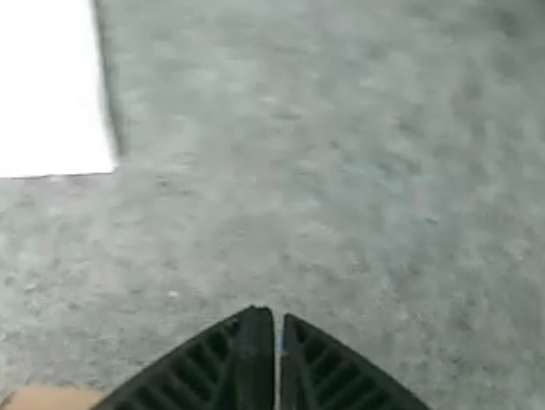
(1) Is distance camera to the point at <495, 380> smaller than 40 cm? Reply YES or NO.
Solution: YES
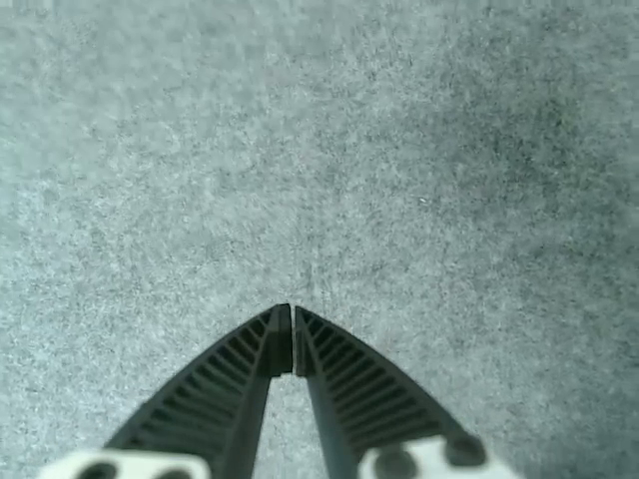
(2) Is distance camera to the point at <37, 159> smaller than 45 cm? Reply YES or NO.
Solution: YES
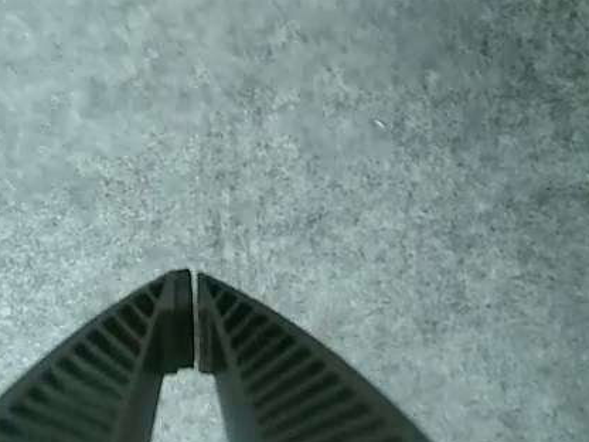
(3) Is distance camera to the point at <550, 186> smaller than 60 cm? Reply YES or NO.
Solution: YES
